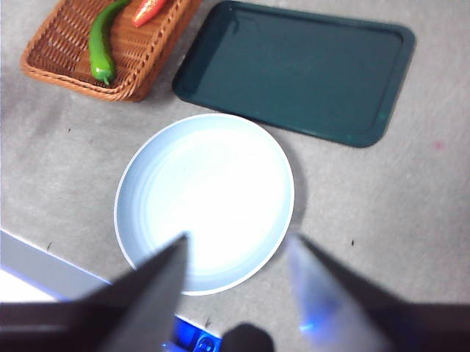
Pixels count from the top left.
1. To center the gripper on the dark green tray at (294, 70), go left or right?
Pretty sure it's right.
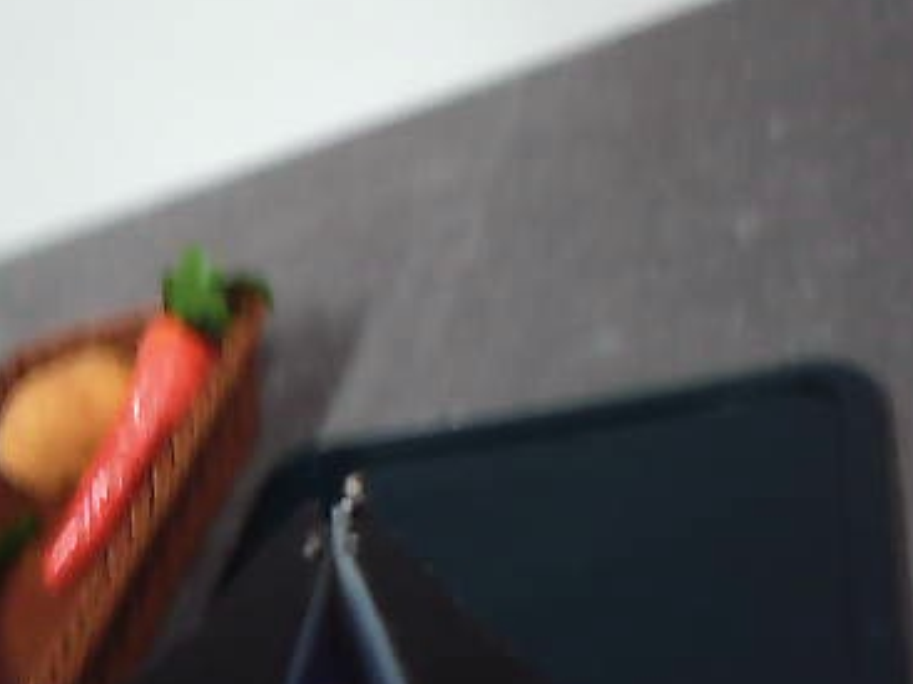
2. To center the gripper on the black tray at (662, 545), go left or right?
Pretty sure it's right.
